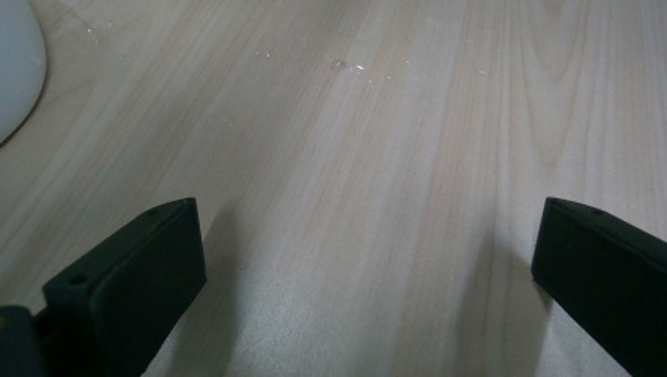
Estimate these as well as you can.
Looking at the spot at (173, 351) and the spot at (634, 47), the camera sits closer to the spot at (173, 351).
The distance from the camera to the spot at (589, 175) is 11.2 cm.
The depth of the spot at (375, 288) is 9.5 cm.
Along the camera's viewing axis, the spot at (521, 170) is 11.2 cm out.
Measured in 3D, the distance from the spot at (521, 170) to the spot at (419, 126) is 3.6 cm.
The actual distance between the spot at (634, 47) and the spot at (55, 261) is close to 22.1 cm.
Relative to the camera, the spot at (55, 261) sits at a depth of 9.8 cm.
